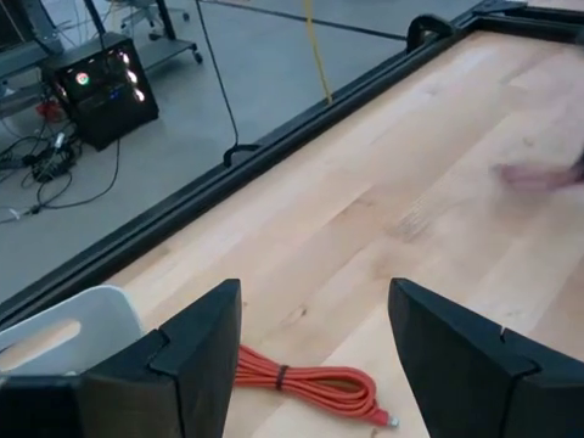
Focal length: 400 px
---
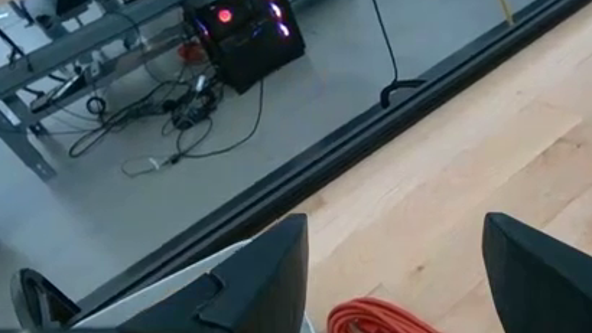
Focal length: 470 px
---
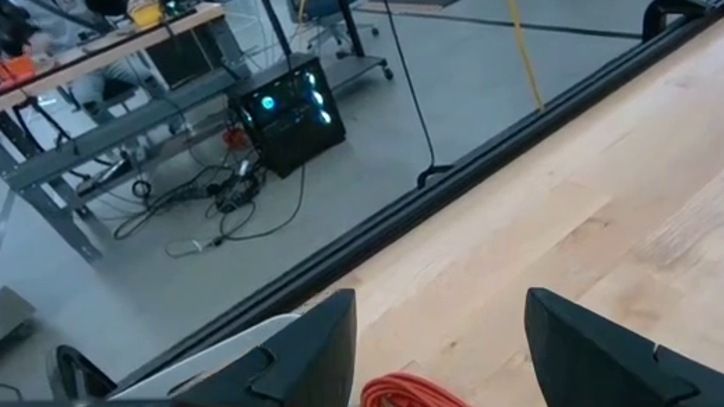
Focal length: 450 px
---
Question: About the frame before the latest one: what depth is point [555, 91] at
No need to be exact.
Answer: 39 centimetres

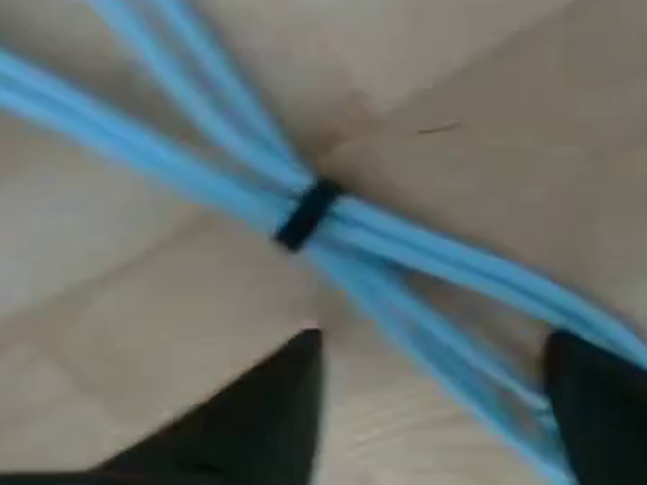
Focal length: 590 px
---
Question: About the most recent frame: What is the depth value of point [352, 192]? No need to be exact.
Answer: 9 centimetres

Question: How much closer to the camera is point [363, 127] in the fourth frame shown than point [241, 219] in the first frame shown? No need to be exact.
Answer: 33 centimetres

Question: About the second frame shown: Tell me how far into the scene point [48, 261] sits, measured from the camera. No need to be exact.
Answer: 209 centimetres

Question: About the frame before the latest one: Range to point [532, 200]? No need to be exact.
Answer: 40 centimetres

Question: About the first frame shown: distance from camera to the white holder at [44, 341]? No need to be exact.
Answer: 27 centimetres

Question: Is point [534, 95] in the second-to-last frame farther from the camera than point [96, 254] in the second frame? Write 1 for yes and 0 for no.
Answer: 1

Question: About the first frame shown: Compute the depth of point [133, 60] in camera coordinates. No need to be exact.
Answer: 231 centimetres

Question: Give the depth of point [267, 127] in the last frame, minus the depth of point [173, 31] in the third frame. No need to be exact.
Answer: -232 centimetres

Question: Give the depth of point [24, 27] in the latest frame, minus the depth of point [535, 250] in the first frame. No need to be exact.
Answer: -25 centimetres

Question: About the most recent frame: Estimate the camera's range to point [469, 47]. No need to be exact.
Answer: 7 centimetres

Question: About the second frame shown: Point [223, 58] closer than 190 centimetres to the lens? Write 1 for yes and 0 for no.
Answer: 0

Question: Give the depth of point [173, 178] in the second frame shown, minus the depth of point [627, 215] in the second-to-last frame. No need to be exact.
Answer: 186 centimetres

